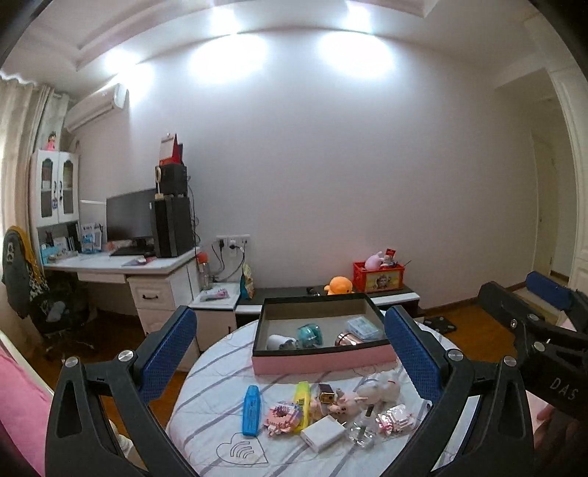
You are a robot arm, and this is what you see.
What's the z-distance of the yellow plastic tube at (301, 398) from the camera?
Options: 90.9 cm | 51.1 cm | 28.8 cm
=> 28.8 cm
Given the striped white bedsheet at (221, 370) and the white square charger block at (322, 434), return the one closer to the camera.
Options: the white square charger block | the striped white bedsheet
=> the white square charger block
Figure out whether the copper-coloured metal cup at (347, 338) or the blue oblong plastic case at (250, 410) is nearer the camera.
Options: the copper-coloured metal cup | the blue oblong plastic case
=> the blue oblong plastic case
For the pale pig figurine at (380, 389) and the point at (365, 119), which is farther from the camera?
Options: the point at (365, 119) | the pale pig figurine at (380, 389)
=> the point at (365, 119)
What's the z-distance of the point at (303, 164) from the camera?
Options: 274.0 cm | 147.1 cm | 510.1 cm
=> 147.1 cm
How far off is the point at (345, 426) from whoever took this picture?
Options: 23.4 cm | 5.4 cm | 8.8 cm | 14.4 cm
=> 23.4 cm
